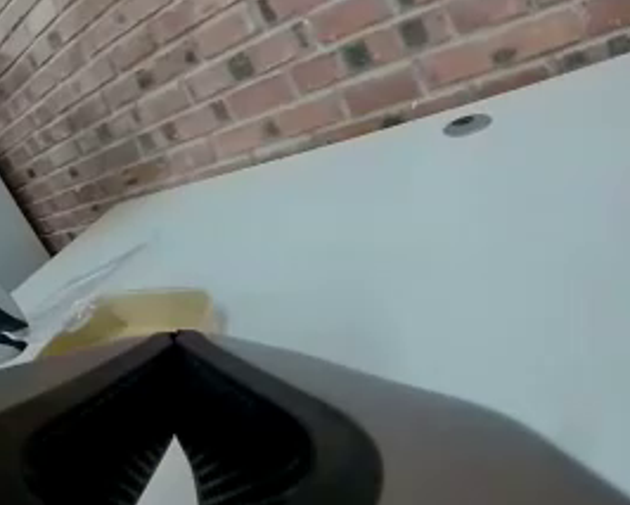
[request] What's the depth to the surface at (214, 167) in inches?
[reply] ~25 inches
[request] Please report the distance between the lens and the surface at (316, 169). Report lengths in inches.
[reply] ~20 inches
[request] is the surface at (365, 394) behind the surface at (133, 221) depth-wise
Reply YES or NO.
[reply] NO
[request] quick q: the surface at (200, 368) farther from cam than the surface at (463, 337)? Reply YES or NO.
[reply] NO
